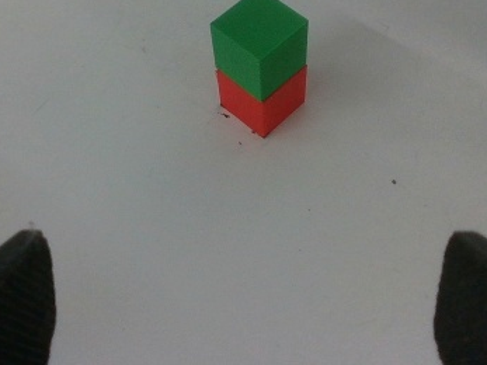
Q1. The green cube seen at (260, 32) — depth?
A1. 43.4 cm

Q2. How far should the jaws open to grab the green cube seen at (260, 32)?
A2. 6.5 cm

